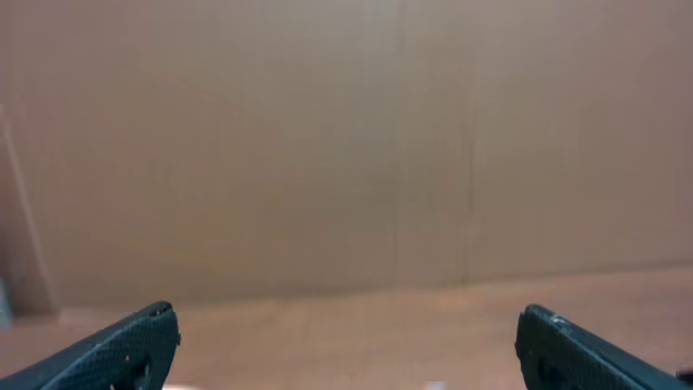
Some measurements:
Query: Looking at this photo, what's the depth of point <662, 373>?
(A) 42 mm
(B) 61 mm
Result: (B)
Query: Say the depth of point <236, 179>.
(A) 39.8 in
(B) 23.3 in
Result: (B)
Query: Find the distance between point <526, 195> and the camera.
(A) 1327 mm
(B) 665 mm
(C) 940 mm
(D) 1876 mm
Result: (B)
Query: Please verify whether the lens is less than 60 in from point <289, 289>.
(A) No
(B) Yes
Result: (B)
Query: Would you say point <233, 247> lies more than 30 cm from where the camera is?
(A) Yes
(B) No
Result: (A)
